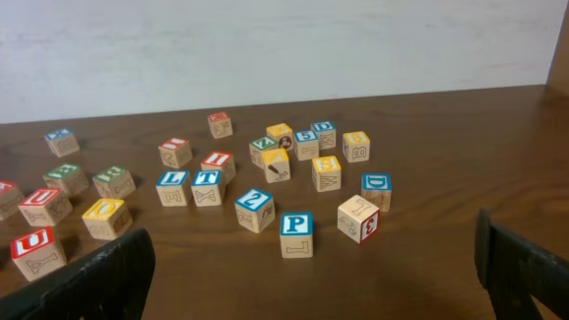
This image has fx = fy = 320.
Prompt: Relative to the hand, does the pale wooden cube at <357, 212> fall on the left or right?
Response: Right.

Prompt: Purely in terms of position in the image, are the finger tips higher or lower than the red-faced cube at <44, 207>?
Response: Lower.

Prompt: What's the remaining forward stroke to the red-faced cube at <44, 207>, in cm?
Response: Approximately 20.3 centimeters.

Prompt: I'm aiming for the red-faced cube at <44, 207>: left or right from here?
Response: Left.

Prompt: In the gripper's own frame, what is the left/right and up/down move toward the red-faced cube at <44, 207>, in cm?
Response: Left 28.5 centimeters; down 13.2 centimeters.

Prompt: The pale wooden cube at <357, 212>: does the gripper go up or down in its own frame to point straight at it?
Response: Down.

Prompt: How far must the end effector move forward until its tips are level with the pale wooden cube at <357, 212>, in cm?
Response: Approximately 18.2 centimeters.

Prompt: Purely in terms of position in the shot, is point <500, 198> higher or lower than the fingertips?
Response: Higher.

